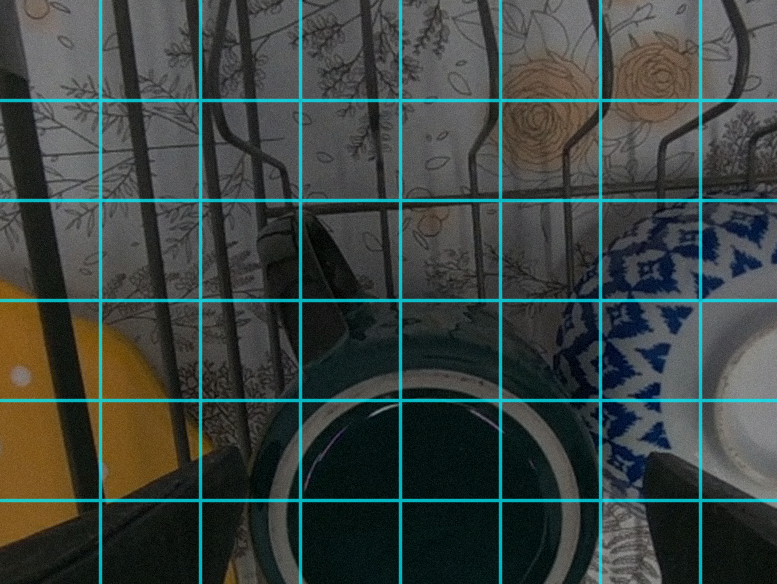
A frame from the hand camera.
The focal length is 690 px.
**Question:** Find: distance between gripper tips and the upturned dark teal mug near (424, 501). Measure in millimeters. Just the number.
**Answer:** 9

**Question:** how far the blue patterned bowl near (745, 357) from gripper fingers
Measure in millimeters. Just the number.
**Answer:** 87

